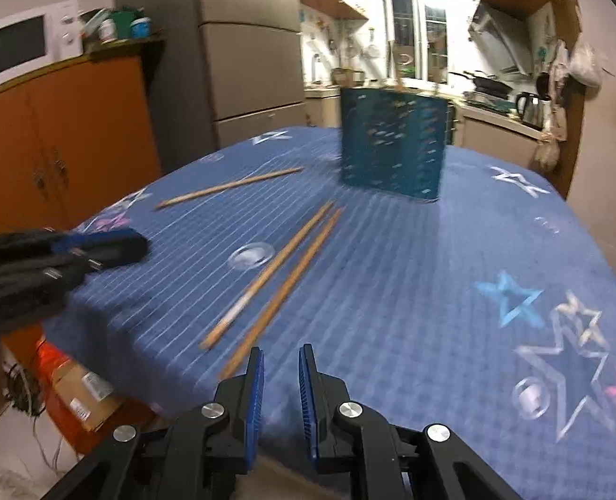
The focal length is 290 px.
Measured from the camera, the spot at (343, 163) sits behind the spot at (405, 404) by 0.257 metres.
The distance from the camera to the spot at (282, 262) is 0.253 metres.
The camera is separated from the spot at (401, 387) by 0.150 metres.
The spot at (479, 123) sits 1.241 metres from the camera.
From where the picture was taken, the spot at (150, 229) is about 0.324 metres away.
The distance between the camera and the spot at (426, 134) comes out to 0.317 metres.
